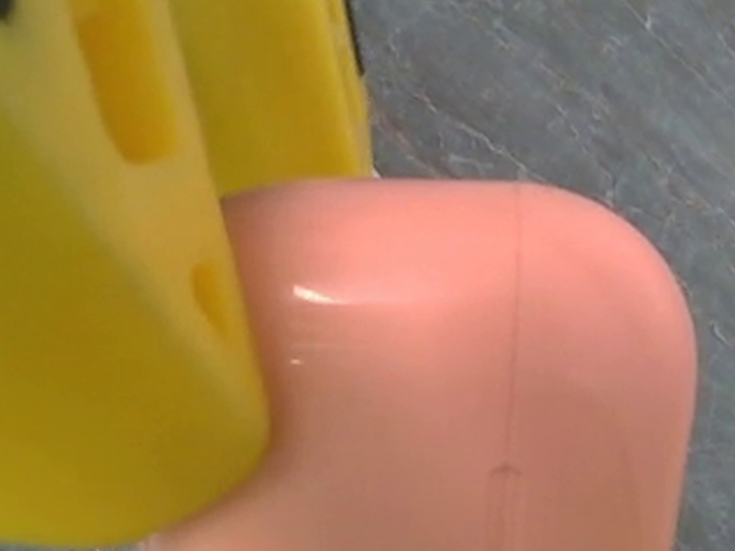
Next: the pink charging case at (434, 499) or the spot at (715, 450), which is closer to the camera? The pink charging case at (434, 499), by the look of it.
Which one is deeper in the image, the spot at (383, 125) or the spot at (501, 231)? The spot at (383, 125), it's more distant.
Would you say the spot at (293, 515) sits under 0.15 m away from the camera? yep
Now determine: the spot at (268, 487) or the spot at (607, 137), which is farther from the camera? The more distant is the spot at (607, 137).
